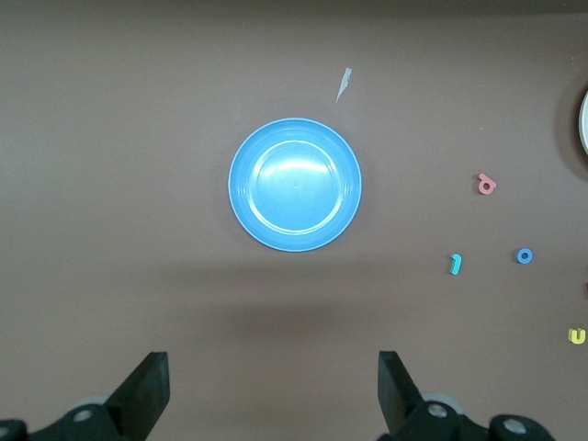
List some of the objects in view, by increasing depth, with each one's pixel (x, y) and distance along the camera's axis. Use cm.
blue plate: [295, 184], 54.7 cm
pink letter: [486, 186], 56.2 cm
blue letter: [455, 269], 56.6 cm
blue letter: [524, 255], 57.2 cm

